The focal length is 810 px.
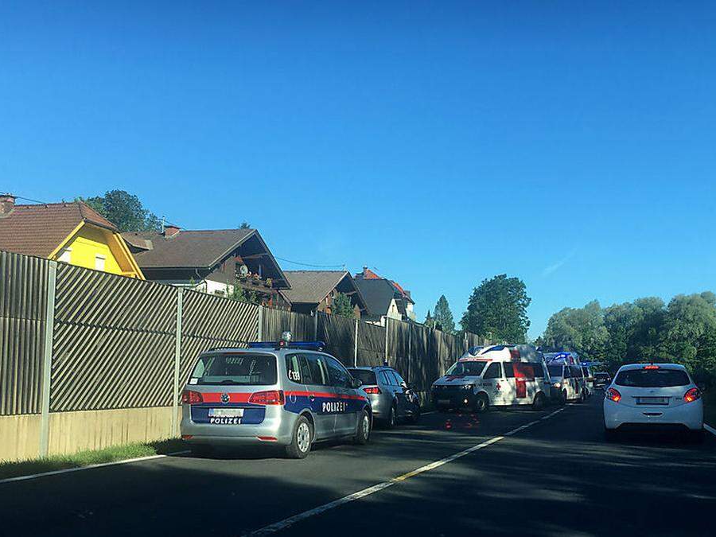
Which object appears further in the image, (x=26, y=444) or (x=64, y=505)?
(x=26, y=444)

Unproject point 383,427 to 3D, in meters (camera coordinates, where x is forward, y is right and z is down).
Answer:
(20.07, 0.64, 3.93)

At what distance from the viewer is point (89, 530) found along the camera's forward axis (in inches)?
276

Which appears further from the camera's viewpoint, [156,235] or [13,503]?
[156,235]

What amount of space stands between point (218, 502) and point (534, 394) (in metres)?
22.3

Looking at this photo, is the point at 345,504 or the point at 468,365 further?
the point at 468,365

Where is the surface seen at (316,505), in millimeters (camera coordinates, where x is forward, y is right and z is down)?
(8244, -422, 2400)

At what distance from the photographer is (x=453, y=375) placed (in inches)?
1090

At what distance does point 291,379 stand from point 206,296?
5240mm

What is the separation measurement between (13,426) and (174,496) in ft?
13.2

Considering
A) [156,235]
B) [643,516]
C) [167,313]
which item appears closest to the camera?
[643,516]

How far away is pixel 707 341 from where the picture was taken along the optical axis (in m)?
70.9

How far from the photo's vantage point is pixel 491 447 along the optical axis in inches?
568

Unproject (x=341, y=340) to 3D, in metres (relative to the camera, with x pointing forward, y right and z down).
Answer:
(25.56, -0.51, 2.27)

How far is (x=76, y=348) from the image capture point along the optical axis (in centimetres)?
1317

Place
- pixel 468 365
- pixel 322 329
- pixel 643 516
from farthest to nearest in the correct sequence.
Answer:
pixel 468 365
pixel 322 329
pixel 643 516

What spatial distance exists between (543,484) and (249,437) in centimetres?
438

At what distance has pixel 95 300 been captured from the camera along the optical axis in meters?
13.7

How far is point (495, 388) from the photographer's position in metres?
27.5

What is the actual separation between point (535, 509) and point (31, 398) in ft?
25.0

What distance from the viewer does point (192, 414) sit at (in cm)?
1233

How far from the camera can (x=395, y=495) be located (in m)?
8.93

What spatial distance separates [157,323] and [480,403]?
14.2m
